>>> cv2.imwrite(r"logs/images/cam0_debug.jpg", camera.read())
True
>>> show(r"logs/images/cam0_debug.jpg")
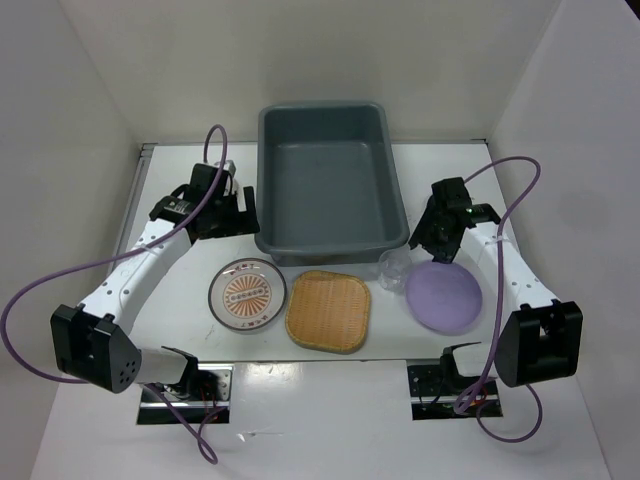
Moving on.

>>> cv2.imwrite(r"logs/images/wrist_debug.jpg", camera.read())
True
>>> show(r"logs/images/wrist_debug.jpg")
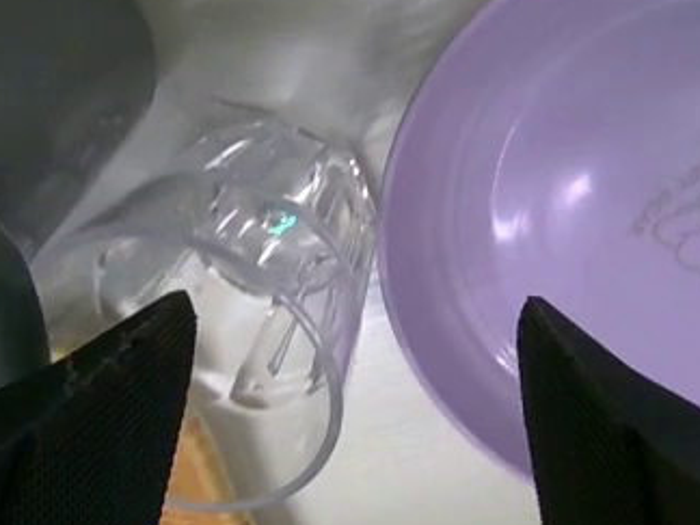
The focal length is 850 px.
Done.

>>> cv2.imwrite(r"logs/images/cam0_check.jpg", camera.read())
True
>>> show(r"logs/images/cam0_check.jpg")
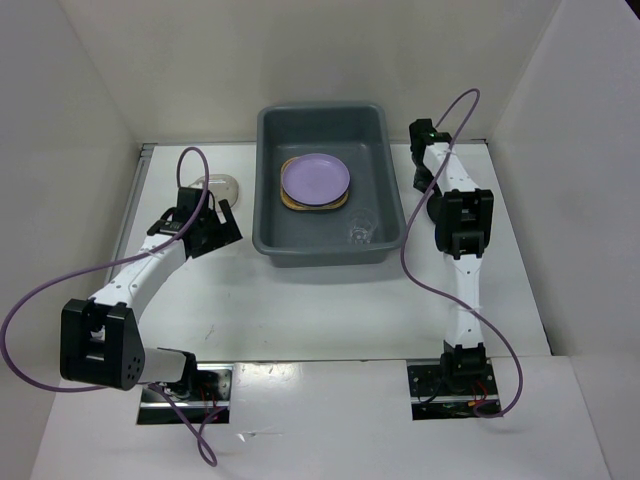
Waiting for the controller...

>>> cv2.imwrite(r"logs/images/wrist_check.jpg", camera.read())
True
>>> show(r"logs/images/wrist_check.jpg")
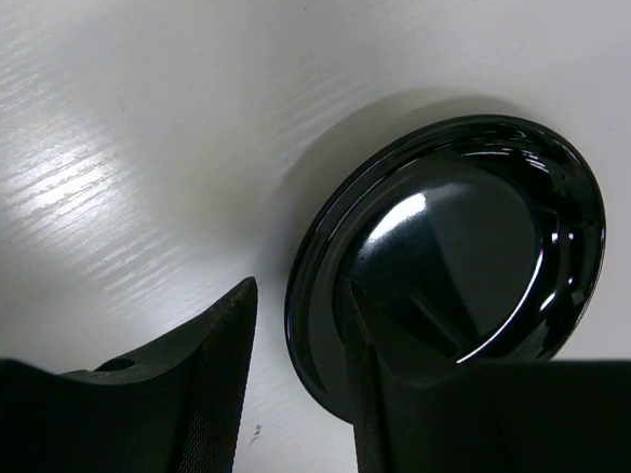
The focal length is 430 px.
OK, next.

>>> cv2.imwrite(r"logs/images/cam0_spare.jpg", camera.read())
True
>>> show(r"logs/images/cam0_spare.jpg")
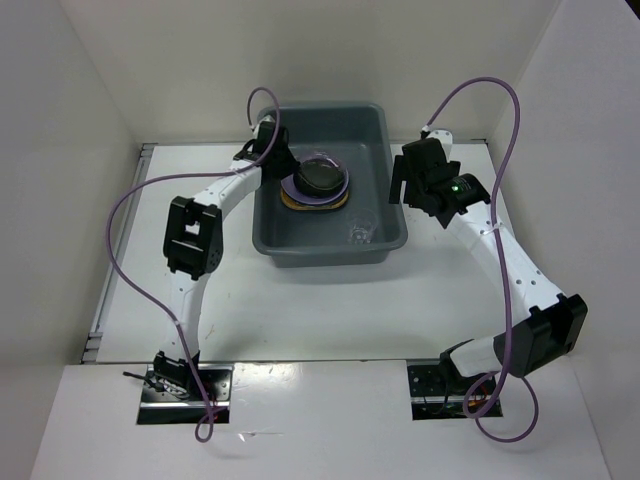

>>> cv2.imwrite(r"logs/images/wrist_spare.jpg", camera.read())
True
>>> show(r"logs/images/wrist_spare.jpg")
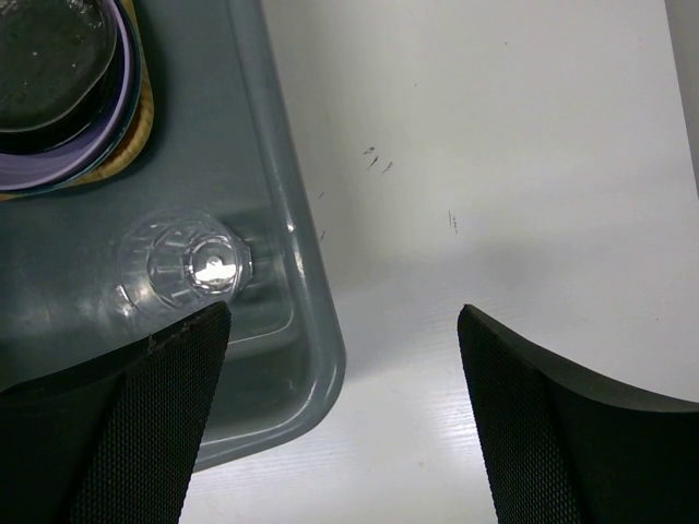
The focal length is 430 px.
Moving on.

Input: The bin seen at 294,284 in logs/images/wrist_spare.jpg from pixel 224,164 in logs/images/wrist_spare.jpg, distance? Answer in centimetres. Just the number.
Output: 18.5
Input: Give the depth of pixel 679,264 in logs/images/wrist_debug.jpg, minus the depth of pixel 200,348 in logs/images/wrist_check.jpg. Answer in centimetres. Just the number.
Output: 16.7
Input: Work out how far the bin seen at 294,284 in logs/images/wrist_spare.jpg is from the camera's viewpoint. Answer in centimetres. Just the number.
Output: 24.4
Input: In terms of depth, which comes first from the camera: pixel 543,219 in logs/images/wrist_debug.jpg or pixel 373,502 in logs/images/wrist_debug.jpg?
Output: pixel 543,219 in logs/images/wrist_debug.jpg
